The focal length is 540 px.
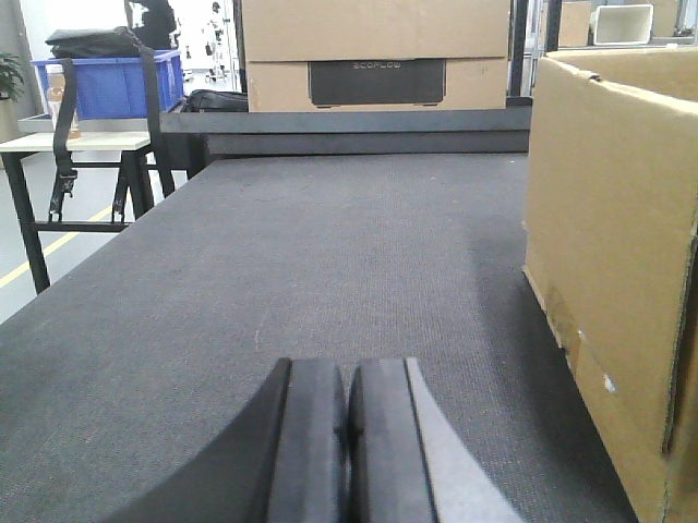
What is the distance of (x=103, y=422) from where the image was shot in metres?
0.348

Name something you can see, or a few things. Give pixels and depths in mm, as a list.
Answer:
- carton (611,241): 279 mm
- blue bin (110,82): 1416 mm

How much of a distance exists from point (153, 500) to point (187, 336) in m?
0.390

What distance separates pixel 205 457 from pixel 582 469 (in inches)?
11.24

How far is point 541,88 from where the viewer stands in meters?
0.429

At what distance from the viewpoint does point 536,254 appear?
47.4cm

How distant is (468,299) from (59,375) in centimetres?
33.3

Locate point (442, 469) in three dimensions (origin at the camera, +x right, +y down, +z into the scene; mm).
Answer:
(14, 31, 73)

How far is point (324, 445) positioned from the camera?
3.06 inches

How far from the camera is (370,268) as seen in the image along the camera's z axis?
0.549 m

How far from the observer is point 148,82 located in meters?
1.346

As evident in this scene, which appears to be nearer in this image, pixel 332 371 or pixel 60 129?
pixel 332 371

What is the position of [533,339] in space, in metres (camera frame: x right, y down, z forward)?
(0.151, 0.077, 0.415)

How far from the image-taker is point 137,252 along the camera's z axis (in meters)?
0.625

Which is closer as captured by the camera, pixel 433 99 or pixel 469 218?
pixel 469 218

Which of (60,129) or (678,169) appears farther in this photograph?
(60,129)

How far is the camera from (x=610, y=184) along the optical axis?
279 millimetres

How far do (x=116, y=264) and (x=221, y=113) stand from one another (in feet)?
1.552
